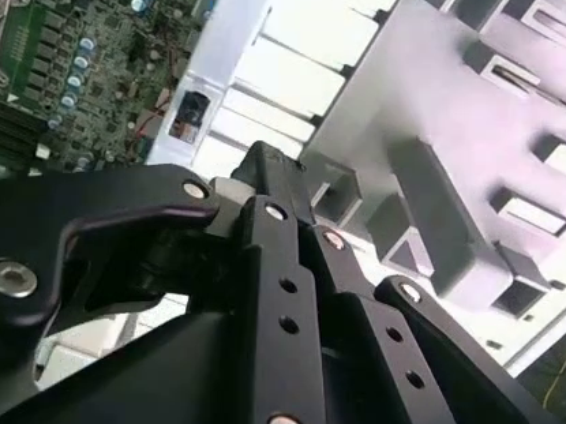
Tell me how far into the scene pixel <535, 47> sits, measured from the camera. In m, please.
0.350
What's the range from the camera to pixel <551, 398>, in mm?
1809
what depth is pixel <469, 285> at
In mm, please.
273
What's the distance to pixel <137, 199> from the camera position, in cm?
10.2
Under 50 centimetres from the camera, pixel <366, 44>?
yes
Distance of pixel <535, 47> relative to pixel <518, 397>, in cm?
30.5
